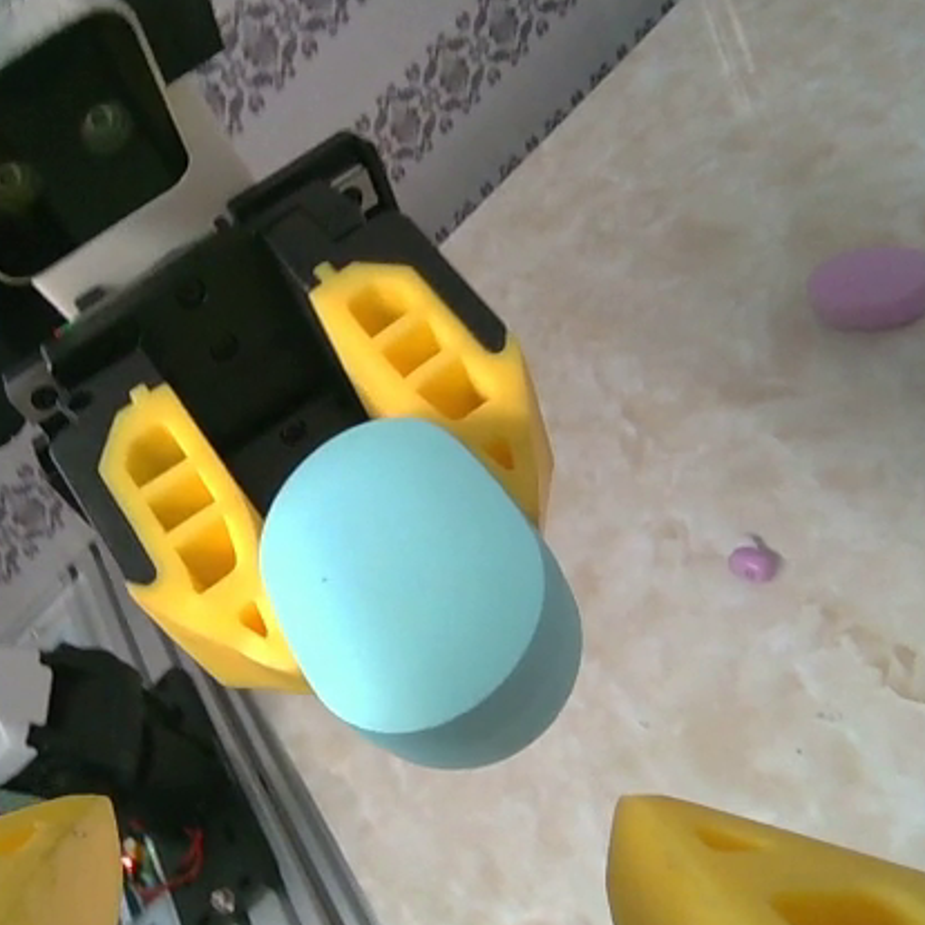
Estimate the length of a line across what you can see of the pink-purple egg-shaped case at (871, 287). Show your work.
Real size ≈ 4.5 cm
Edges: (868, 250), (876, 330)
Size in the image = √((876 - 868)² + (330 - 250)²) = 80 px
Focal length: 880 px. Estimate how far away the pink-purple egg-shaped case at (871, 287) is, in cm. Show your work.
Distance = focal length · real size / size in the image = 880 · 4.5 / 80 = 49.5 cm
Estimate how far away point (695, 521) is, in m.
0.484
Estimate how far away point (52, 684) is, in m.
0.489
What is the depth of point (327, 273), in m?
0.170
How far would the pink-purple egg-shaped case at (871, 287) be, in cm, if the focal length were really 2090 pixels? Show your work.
Distance = focal length · real size / size in the image = 2090 · 4.5 / 80 = 117.6 cm
